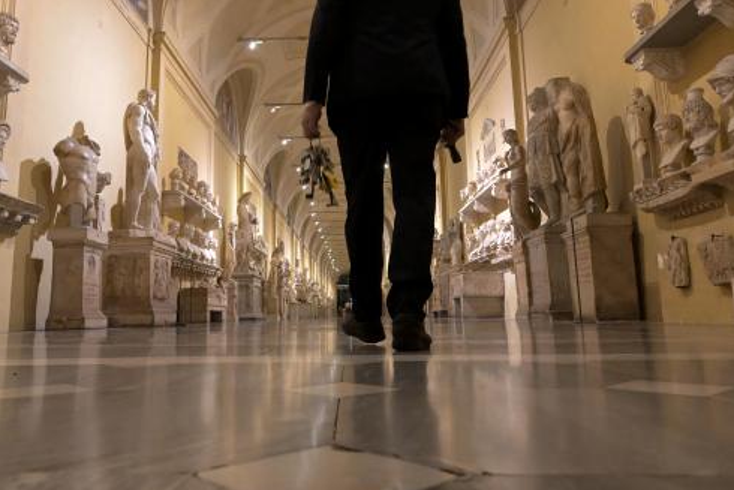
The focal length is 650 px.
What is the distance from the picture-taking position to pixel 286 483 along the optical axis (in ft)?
1.83

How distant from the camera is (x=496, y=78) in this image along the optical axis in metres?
12.0

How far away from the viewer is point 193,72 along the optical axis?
1278 cm

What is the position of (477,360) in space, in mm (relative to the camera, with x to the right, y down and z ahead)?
(303, 319, 1894)

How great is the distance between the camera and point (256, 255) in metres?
16.3

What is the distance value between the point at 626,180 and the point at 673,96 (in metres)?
1.51

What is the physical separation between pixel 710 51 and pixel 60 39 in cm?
664

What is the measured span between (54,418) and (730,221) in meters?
4.93

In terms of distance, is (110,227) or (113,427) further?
(110,227)

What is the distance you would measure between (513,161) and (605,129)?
5.41 ft

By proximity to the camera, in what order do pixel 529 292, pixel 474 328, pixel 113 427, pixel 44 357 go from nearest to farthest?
pixel 113 427 < pixel 44 357 < pixel 474 328 < pixel 529 292

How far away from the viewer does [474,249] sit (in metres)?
12.4

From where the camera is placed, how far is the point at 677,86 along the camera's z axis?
17.9 ft

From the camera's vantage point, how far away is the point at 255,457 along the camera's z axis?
66cm

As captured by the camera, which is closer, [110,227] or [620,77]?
[620,77]

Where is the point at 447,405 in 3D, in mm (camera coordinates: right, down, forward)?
(117, 239, 1017)

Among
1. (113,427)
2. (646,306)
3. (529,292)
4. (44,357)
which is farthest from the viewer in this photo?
(529,292)

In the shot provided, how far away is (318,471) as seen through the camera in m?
0.60

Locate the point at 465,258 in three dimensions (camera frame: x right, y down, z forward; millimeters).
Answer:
(1992, 249, 13834)

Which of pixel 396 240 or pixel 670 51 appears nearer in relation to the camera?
pixel 396 240

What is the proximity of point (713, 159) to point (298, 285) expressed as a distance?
24160 millimetres

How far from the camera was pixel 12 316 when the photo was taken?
5.99m

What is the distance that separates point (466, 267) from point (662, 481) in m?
11.6
